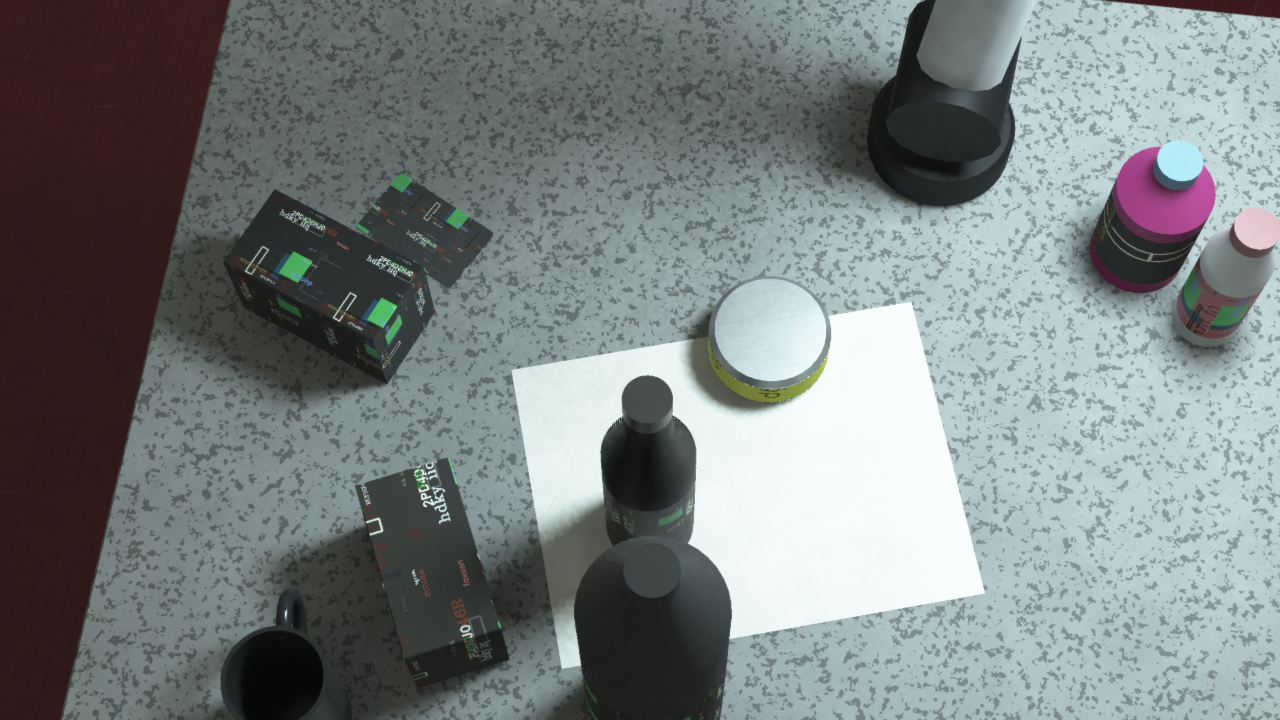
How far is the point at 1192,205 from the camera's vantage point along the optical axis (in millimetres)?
1386

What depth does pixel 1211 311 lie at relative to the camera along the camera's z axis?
1.42m

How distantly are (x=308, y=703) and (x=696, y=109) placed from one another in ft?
1.70

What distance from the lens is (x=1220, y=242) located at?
1370 mm

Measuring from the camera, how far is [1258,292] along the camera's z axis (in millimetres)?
1390

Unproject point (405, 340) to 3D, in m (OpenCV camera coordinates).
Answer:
(-0.164, -0.014, 1.450)

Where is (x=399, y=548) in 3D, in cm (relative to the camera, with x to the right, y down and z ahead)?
(-15.4, 12.1, 133.2)

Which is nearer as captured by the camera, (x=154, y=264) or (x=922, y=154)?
(x=922, y=154)

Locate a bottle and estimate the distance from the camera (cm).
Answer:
(1152, 217), 139.0 cm

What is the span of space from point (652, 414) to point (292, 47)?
52.6cm

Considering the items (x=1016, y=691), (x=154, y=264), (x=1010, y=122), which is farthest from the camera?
(x=154, y=264)

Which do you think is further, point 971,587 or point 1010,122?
point 1010,122

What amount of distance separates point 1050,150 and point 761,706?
46.8 centimetres

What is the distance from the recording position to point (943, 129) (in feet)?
4.66

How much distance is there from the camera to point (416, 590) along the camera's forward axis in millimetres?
1321

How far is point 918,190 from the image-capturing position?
4.891 feet

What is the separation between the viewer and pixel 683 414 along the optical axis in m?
1.45

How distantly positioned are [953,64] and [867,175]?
0.17 meters
